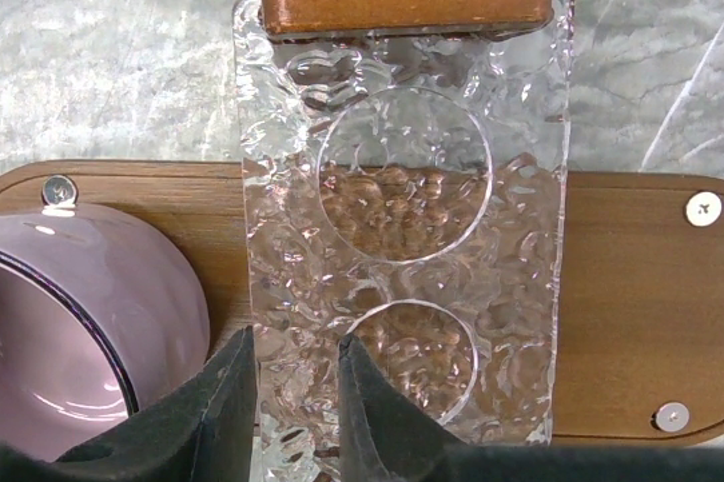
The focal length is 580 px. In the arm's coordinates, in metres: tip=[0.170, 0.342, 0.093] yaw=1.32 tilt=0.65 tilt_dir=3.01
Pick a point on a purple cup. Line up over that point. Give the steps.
Purple cup: at (8, 327)
Going straight down, the gripper lands at: (297, 344)
Gap right in the image ≈ -0.105 m
Gap up in the image ≈ -0.012 m, after correcting for the viewing angle (in raw pixels, the point is above the landing spot)
Image right, in the arm's axes = (cos(yaw), sin(yaw)) = (cos(1.32), sin(1.32)) = (0.248, 0.969)
Image up, in the arm's axes = (-sin(yaw), cos(yaw)) = (-0.969, 0.248)
Move = gap right · image right + gap up · image up = -0.105 · (0.248, 0.969) + (-0.012) · (-0.969, 0.248) = (-0.014, -0.105) m
New position = tip + move = (0.170, 0.342) + (-0.014, -0.105) = (0.156, 0.237) m
Length of the move = √((-0.014)² + (-0.105)²) = 0.106 m
Lined up already (within 0.02 m)? 0.106 ≥ 0.02, so no
